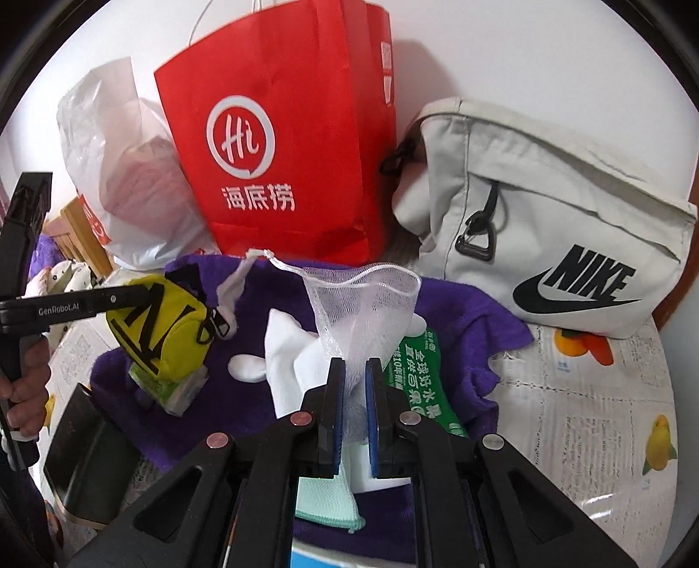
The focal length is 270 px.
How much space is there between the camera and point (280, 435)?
0.07m

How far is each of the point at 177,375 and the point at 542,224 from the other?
293 mm

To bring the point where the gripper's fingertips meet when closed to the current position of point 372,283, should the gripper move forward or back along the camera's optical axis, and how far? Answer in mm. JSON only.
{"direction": "forward", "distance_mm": 29}

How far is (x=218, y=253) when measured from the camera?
13.39 inches

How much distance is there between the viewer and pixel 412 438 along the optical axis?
0.07 m

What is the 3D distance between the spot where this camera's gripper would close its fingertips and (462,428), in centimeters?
7.0

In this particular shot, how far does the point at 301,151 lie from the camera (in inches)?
7.62

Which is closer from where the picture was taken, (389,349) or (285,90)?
(389,349)

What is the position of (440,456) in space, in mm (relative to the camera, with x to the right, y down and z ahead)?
(22, 42, 59)

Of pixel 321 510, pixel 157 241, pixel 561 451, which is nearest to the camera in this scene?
pixel 321 510

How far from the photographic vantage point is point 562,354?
0.641 ft

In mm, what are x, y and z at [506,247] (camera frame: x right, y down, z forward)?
(117, -39, 182)

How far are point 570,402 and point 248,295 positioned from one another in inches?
12.79

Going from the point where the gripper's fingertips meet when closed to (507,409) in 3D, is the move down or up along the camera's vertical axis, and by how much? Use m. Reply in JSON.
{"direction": "down", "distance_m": 0.051}

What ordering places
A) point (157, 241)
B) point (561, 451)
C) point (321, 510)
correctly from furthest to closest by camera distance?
point (157, 241) > point (561, 451) > point (321, 510)

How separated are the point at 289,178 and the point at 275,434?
20.9 centimetres

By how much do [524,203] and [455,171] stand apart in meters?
0.06

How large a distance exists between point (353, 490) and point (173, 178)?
0.39 meters

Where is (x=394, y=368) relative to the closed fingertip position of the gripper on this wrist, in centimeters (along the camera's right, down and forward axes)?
(2.2, 0.6, 2.6)

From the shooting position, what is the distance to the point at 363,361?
13.0 centimetres

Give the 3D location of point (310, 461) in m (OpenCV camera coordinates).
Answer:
(-0.013, 0.046, 0.064)

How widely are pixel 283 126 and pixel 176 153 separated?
0.863 feet

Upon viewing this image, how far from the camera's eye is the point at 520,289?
193mm

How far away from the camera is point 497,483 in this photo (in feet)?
0.15

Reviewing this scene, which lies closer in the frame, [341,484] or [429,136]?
[341,484]

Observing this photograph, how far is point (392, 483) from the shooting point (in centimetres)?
11.8

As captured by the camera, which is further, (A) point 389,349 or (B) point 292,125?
(B) point 292,125
